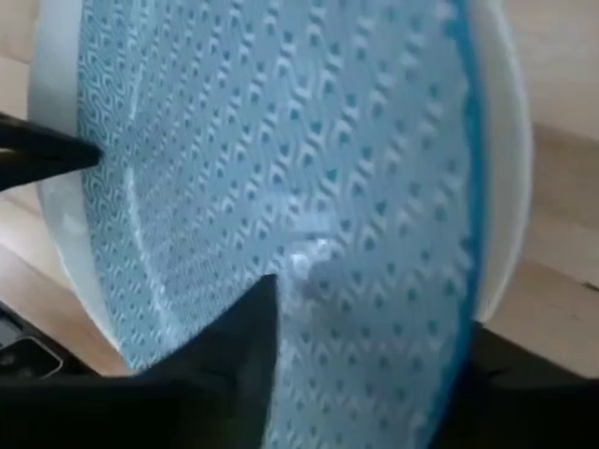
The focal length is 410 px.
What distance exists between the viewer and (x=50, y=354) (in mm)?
274

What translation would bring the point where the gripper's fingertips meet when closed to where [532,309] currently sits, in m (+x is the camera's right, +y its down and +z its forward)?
(0.073, 0.011, 0.033)

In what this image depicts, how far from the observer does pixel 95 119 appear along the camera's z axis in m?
0.195

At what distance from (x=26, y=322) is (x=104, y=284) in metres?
0.149

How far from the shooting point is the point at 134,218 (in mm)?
191

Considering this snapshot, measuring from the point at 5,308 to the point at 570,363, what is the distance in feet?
1.214

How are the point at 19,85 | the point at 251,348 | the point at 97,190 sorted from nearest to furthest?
1. the point at 251,348
2. the point at 97,190
3. the point at 19,85

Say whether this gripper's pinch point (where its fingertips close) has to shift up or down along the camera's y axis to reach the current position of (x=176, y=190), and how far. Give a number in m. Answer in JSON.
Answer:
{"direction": "up", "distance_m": 0.033}

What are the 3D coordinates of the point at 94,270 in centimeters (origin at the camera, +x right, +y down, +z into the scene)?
(-10.8, 2.4, 21.0)

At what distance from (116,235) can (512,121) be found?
17.7cm

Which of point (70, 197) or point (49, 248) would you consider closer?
point (70, 197)

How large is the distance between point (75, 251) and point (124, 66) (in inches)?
3.88

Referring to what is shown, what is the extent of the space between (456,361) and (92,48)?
19.7 cm

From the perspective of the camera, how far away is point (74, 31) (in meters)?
0.183

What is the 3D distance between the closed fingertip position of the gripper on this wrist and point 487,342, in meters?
0.046

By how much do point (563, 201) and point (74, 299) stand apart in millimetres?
286

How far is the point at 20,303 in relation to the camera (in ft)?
1.002

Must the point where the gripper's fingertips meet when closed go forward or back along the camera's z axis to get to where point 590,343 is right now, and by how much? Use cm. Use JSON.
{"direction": "forward", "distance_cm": 2.7}

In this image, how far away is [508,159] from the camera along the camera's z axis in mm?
130

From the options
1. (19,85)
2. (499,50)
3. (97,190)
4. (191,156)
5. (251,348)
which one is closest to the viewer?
(251,348)

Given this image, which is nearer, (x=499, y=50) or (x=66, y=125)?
(x=499, y=50)

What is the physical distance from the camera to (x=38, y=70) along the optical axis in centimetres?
19.0

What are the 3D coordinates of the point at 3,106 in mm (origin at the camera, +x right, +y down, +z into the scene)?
(-194, -77, 259)

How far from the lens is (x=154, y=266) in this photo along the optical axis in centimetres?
18.7

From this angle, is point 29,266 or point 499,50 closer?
point 499,50

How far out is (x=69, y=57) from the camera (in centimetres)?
18.9

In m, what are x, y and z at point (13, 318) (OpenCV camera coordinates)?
(-0.220, 0.072, 0.304)
